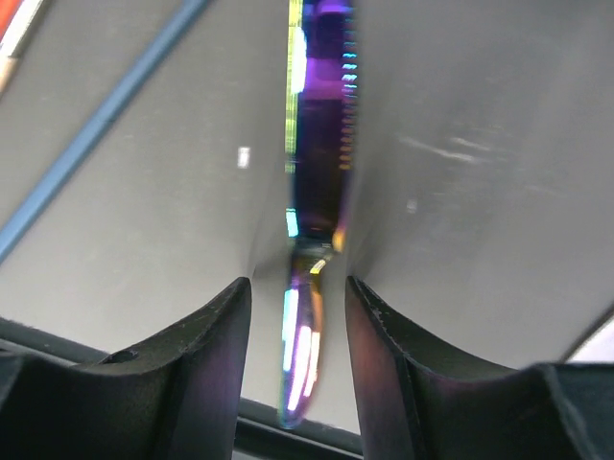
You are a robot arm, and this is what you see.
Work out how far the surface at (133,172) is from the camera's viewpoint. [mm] 139
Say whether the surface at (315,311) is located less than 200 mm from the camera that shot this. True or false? true
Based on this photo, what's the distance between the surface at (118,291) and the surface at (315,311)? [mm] 88
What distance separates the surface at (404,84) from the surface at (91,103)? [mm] 106
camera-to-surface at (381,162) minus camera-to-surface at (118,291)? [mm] -37
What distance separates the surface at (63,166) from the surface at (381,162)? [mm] 117
